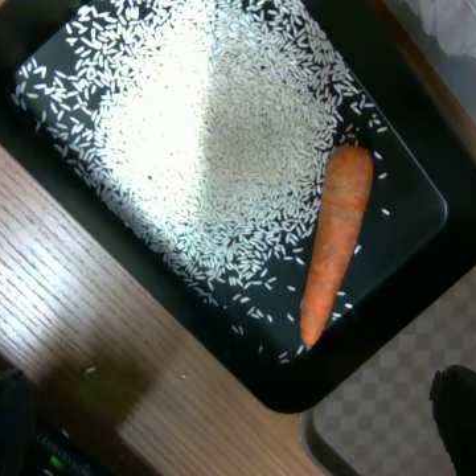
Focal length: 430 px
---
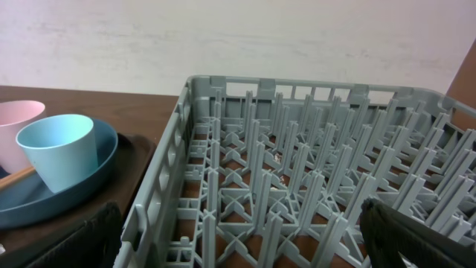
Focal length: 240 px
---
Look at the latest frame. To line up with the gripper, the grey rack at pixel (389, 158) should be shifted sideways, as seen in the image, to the left.
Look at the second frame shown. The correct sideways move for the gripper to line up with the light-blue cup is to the left.
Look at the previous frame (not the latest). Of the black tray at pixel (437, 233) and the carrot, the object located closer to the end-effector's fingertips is the carrot.
